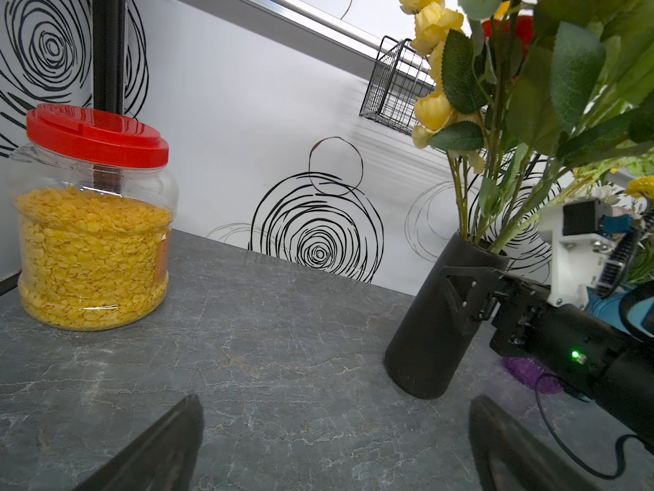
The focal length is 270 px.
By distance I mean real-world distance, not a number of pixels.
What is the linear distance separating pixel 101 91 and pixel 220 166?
20.7 cm

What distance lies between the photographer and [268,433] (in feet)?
0.90

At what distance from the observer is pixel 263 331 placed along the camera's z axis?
395mm

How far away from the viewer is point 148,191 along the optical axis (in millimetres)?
303

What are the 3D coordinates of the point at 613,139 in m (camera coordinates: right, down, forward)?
(0.206, -0.071, 0.190)

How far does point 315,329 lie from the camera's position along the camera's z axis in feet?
1.43

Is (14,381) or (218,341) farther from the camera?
(218,341)

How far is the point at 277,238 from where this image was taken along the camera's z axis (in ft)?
2.08

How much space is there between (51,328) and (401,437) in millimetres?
399

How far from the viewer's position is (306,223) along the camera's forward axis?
0.63 m

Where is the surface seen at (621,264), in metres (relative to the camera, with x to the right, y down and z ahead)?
(0.262, 0.016, 0.233)

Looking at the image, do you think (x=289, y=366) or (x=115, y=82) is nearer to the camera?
(x=289, y=366)

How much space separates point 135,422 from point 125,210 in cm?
18.7

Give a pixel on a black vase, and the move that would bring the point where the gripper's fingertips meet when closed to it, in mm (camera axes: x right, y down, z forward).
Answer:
[435, 322], offset (135, 41, 248)

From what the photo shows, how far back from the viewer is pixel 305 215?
2.053ft

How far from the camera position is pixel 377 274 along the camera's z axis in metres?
0.69

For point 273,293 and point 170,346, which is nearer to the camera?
point 170,346

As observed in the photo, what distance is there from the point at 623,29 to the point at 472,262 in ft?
0.68
